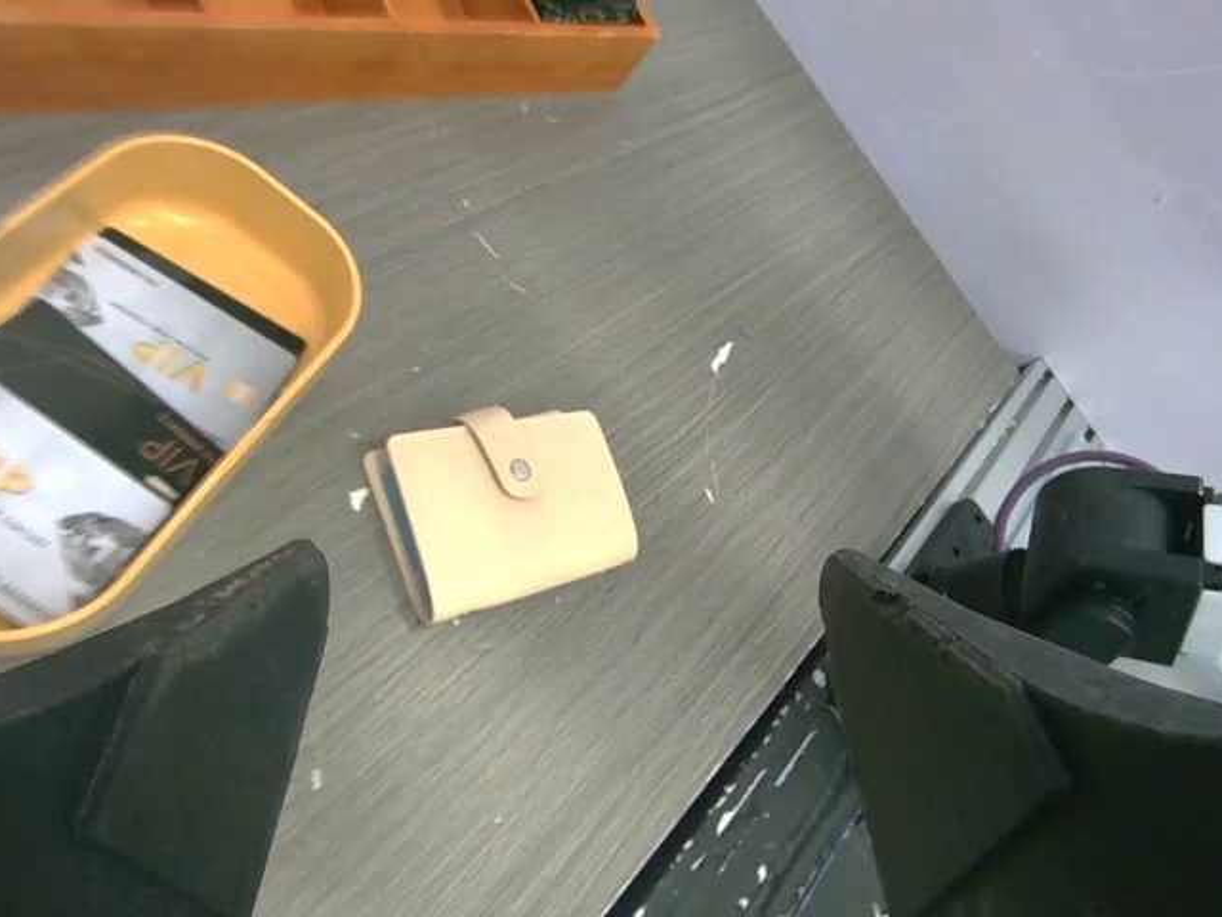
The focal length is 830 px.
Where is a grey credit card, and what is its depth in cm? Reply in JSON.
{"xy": [207, 352], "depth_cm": 31.0}
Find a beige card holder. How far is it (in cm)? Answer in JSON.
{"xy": [499, 491], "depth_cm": 34.1}
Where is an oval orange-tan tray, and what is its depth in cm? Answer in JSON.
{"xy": [172, 190], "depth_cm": 31.8}
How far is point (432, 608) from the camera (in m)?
0.314
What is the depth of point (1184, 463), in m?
0.637
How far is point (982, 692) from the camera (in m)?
0.088
